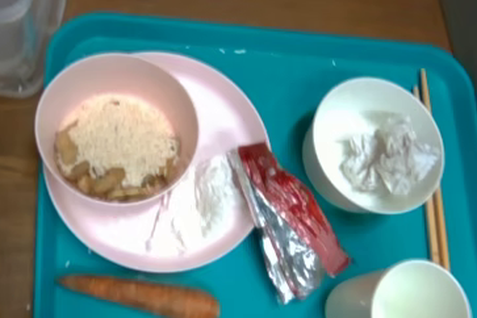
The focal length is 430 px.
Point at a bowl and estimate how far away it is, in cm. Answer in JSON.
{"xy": [365, 100], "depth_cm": 37.7}
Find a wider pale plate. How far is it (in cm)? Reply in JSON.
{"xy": [114, 229], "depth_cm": 34.2}
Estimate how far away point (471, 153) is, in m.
0.416
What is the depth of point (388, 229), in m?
0.391
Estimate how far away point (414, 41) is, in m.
0.444
